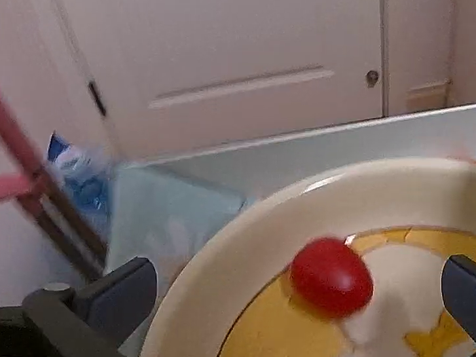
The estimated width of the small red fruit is 1.2 in.
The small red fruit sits 7.4 in from the camera.
